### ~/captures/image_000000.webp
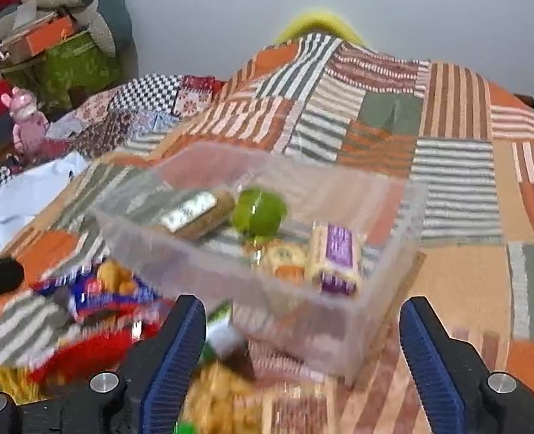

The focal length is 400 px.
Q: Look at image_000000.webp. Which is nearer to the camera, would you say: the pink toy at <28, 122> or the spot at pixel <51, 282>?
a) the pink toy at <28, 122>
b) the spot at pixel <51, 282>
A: b
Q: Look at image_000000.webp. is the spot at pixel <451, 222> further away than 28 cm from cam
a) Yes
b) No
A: a
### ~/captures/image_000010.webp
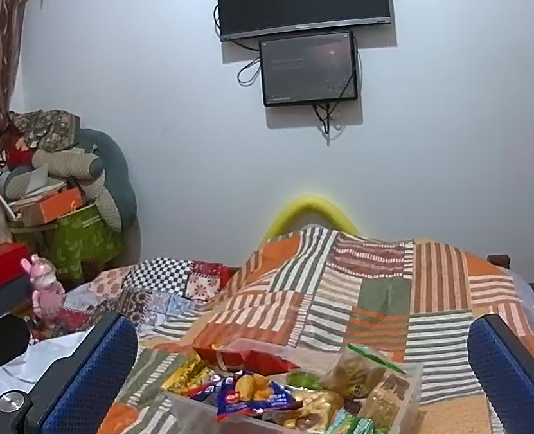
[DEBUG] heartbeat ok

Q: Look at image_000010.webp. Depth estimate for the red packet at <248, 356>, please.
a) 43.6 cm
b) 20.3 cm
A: a
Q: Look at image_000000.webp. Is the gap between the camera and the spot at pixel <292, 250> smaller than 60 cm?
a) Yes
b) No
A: a
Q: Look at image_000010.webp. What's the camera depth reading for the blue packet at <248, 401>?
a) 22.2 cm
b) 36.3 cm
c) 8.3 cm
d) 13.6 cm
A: b
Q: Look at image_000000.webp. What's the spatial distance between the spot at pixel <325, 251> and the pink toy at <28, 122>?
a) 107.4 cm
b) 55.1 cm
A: a
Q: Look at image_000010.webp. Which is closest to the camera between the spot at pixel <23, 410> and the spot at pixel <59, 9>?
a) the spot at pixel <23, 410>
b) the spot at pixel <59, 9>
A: a
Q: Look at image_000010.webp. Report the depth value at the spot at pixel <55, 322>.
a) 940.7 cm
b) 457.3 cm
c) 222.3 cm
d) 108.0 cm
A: d
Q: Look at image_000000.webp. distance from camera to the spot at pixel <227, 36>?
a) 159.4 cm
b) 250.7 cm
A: a
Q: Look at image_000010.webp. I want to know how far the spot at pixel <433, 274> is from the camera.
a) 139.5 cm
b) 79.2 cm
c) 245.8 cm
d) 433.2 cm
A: b
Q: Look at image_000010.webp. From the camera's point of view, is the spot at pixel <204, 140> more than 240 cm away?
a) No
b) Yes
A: a
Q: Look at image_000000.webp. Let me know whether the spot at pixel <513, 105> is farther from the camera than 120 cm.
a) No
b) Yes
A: a
